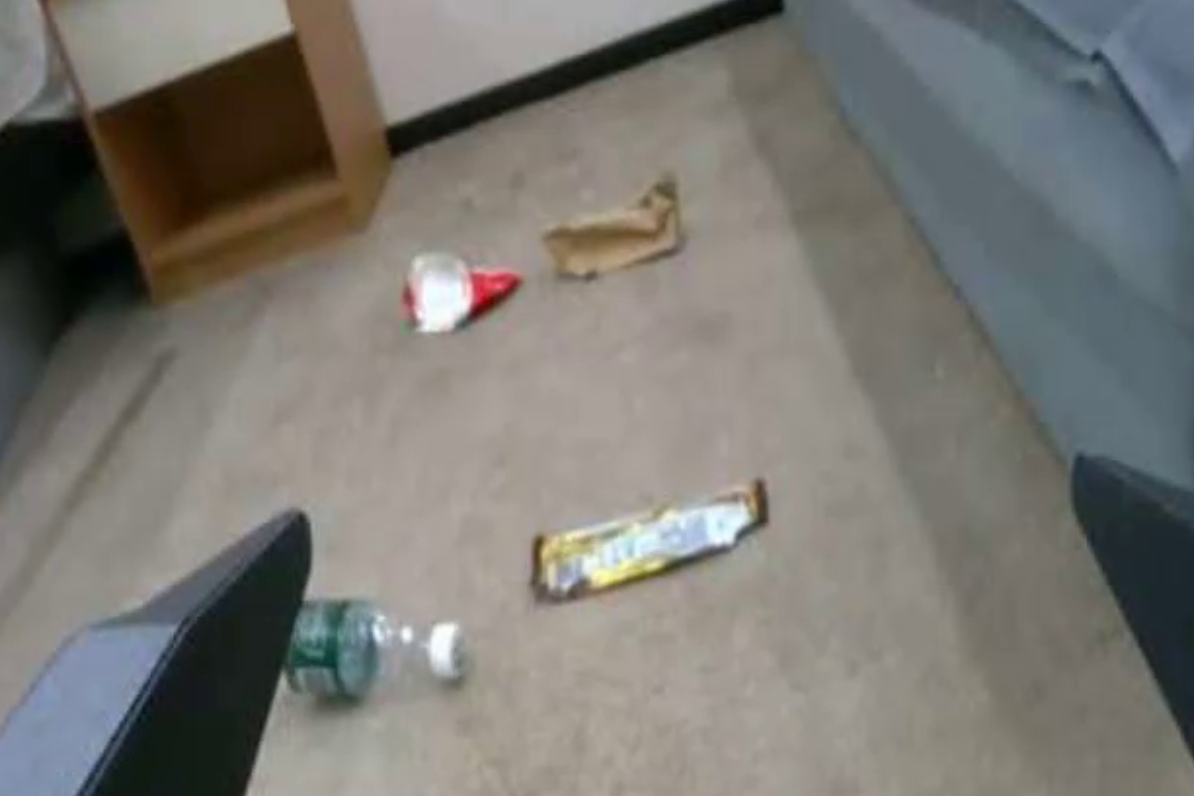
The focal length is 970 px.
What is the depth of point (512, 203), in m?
1.552
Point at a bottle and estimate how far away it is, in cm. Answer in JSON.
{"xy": [348, 640], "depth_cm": 77.0}
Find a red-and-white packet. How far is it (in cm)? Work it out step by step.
Location: (445, 293)
Edges: (404, 285), (491, 308)
Size in the image = √((491 - 404)² + (308 - 285)²) = 90 px
Real size ≈ 12.1 cm
Depth = focal length × real size / size in the image = 970 × 12.1 / 90 = 130.4 cm
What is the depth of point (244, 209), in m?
1.717
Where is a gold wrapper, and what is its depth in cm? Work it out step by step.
Location: (635, 547)
Edges: (534, 572), (768, 512)
Size in the image = √((768 - 534)² + (572 - 512)²) = 242 px
Real size ≈ 20.5 cm
Depth = focal length × real size / size in the image = 970 × 20.5 / 242 = 82.2 cm
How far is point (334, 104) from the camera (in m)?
1.655
